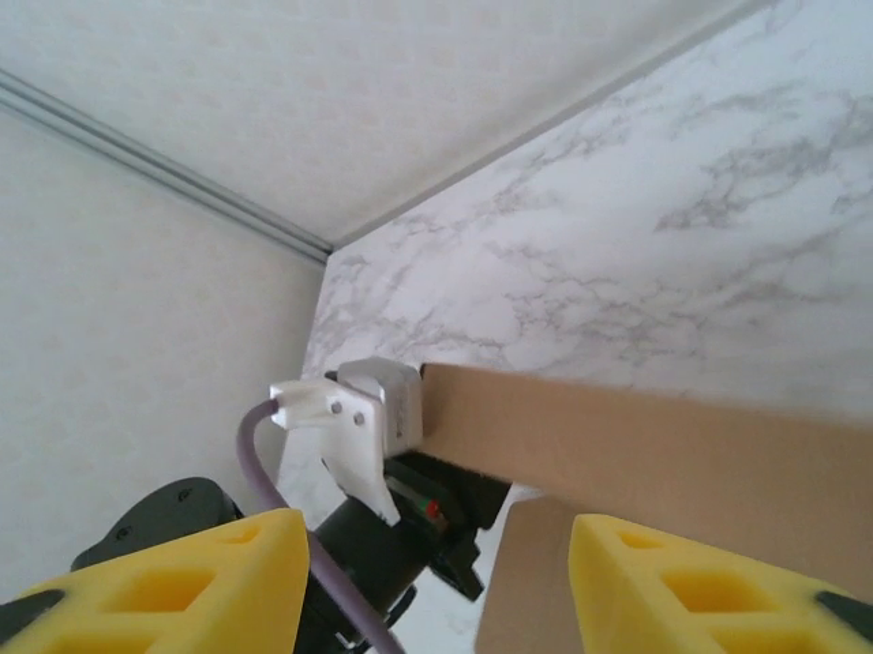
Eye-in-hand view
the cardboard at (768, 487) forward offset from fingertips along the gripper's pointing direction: 8.1 cm
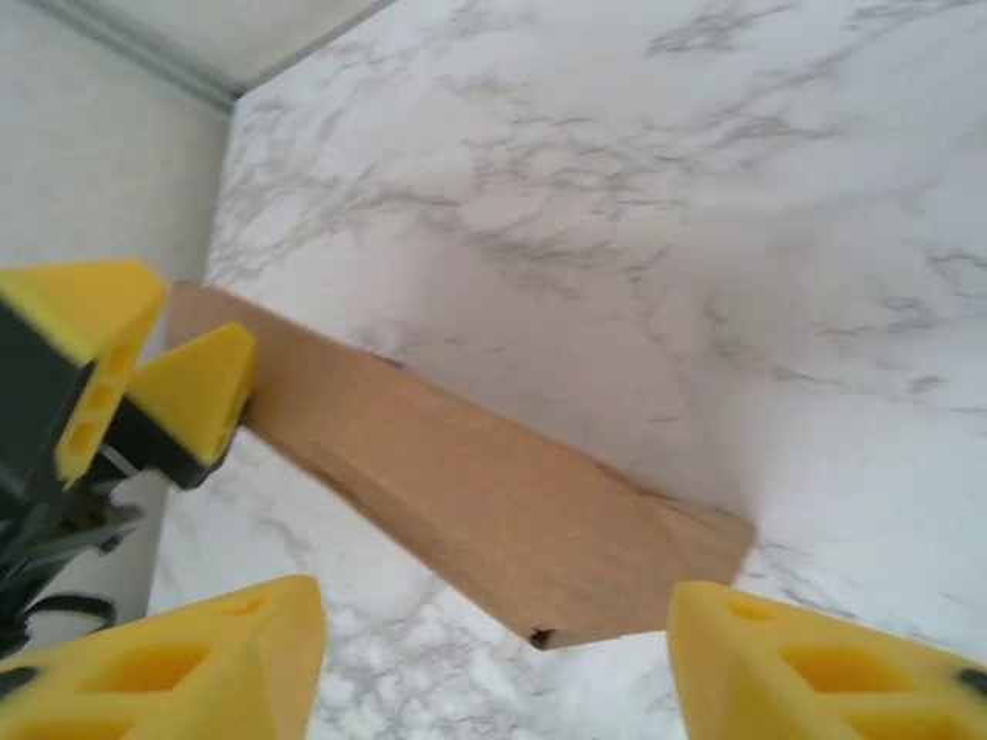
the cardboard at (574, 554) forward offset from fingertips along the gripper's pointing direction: 7.2 cm
